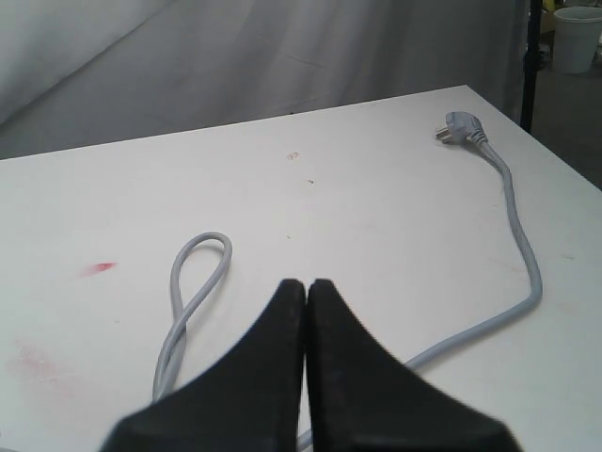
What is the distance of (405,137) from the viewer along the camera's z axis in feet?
1.877

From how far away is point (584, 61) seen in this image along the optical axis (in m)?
2.546

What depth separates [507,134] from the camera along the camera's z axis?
54.8cm

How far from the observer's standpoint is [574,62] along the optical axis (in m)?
2.561

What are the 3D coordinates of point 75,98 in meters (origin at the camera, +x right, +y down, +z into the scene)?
(-0.426, -0.204, 0.886)

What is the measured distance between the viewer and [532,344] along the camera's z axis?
0.306 m

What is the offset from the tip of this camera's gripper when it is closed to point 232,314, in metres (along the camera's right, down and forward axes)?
(-0.054, 0.050, 0.237)

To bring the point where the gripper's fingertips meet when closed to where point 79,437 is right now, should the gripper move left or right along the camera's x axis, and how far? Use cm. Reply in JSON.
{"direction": "left", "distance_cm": 13.7}

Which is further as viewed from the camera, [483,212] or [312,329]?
[483,212]

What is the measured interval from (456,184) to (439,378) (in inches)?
9.16

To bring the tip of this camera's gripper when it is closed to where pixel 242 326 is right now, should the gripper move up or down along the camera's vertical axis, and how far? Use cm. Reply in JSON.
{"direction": "down", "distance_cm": 5.6}

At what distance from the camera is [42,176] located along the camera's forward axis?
59.6 centimetres

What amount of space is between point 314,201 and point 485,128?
0.802 feet

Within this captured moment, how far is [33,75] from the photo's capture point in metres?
0.850

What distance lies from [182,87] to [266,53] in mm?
178

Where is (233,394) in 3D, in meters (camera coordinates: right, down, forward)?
(-0.009, 0.026, 0.065)

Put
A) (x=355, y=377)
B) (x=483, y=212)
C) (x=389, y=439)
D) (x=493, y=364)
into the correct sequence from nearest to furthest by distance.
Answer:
(x=389, y=439)
(x=355, y=377)
(x=493, y=364)
(x=483, y=212)

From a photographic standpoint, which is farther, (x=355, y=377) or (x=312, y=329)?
(x=312, y=329)

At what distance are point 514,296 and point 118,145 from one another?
534 millimetres

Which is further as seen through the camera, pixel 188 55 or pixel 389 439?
pixel 188 55

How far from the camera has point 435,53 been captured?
936 millimetres

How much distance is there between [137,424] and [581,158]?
2.168 m

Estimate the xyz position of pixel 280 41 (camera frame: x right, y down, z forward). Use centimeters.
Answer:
(-3.7, -31.6, 89.4)

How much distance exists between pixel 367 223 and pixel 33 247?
1.085ft

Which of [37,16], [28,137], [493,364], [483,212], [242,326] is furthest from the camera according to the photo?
[28,137]

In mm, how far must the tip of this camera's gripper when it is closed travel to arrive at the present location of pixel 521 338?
245

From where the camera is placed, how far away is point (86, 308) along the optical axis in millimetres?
383
